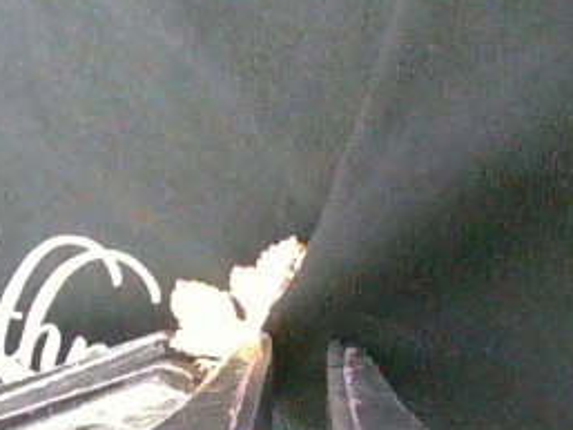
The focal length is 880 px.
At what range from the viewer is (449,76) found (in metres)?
0.134

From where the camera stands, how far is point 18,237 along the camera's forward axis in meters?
0.222

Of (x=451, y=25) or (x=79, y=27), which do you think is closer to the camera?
(x=451, y=25)

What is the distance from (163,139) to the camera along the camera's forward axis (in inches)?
7.05

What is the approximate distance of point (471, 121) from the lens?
132 millimetres

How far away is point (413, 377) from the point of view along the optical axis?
15.0 centimetres

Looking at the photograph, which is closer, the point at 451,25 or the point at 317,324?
the point at 451,25

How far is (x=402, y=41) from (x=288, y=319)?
0.178 ft

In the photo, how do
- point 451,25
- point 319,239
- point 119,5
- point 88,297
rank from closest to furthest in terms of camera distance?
point 451,25 → point 319,239 → point 119,5 → point 88,297

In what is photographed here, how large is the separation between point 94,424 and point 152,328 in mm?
36

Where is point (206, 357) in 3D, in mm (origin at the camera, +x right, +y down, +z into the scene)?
(-15, 27, 167)

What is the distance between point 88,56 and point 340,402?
10.6 cm

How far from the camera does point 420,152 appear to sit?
0.139m

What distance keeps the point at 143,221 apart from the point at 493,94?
0.088 meters

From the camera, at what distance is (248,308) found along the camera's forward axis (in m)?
0.165

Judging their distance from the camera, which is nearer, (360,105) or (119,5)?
(360,105)

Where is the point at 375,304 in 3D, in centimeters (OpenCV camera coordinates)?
(1.5, 1.5, 14.9)

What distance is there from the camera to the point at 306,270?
15.5cm

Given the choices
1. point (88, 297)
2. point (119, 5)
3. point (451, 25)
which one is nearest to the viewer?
point (451, 25)

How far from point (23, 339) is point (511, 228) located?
145 mm

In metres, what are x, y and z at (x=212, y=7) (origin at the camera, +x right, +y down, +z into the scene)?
(-0.013, -0.038, 0.163)

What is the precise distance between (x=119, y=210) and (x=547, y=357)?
0.100 metres

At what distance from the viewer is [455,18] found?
0.431 feet
